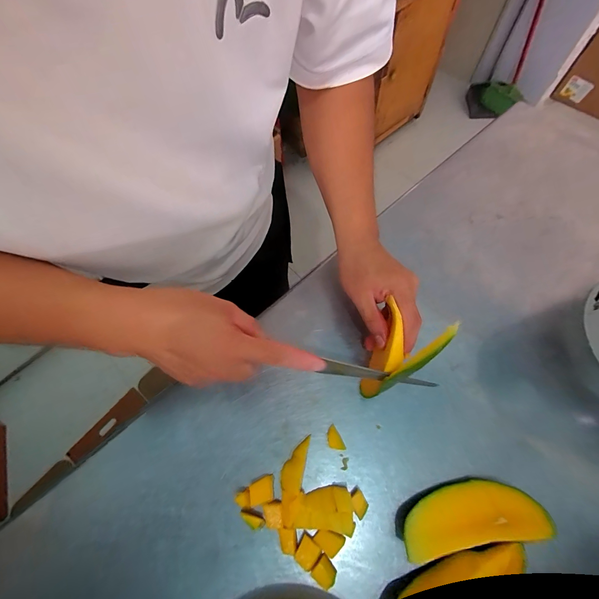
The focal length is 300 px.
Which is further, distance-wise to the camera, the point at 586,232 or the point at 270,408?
the point at 586,232

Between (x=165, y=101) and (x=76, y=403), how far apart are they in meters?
1.349

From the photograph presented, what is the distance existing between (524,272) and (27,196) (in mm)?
519

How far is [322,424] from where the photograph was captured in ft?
1.083

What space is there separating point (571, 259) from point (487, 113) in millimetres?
1578

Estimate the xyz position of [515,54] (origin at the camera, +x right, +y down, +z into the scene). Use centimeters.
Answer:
(103.7, -117.6, 141.8)

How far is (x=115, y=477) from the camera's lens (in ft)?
1.015

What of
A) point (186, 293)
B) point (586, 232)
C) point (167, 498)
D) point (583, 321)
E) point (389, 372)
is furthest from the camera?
point (586, 232)

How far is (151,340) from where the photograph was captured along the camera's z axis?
0.219m

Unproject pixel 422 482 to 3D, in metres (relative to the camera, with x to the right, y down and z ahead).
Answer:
(0.125, 0.186, 0.301)

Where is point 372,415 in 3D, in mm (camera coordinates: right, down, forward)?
(81, 128, 328)

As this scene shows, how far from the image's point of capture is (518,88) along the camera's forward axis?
1462mm

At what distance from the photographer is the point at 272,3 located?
0.184m

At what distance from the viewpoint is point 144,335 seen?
21.7cm

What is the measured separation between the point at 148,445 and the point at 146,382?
1025 millimetres

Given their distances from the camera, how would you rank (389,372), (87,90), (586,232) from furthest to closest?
(586,232), (389,372), (87,90)

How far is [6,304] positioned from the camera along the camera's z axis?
0.693 ft

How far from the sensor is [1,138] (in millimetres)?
143

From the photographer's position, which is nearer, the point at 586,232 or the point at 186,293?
the point at 186,293

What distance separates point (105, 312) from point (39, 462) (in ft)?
4.035

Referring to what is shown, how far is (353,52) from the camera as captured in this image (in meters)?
0.263

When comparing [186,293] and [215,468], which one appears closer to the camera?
[186,293]

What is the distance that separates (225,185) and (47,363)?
1393mm
